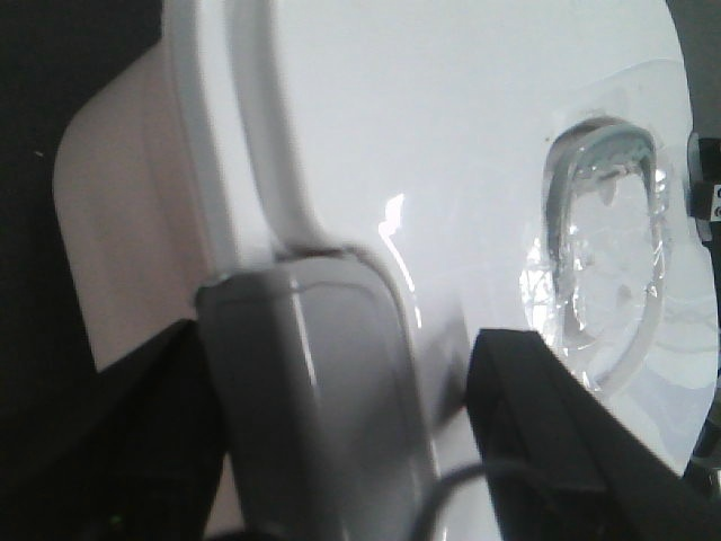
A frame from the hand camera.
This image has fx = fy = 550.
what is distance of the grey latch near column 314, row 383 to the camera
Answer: roughly 9.5 cm
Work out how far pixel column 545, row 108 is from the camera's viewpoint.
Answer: roughly 17.4 cm
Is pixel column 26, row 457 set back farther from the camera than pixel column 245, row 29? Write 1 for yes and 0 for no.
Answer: 0
